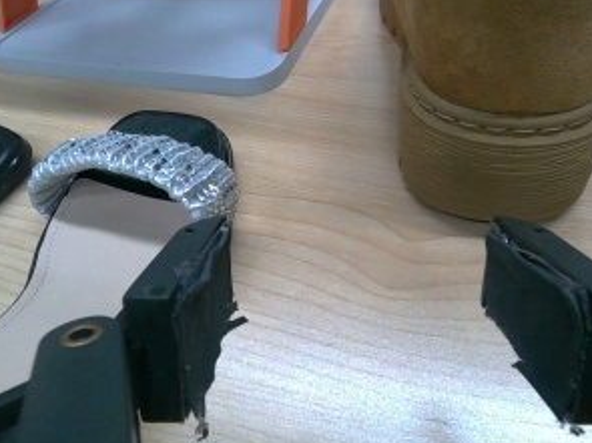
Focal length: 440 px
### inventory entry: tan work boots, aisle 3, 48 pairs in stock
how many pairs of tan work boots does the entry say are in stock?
the entry says there are 48 pairs in stock.

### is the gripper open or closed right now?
it's open, with its two fingers well apart.

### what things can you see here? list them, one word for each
boot, sandal, shelf, gripper

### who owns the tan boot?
can't tell from the photo

### Of the point at (155,41) and the upright tan boot at (508,99), which has the smaller depth? Tell me briefly.
That's the upright tan boot.

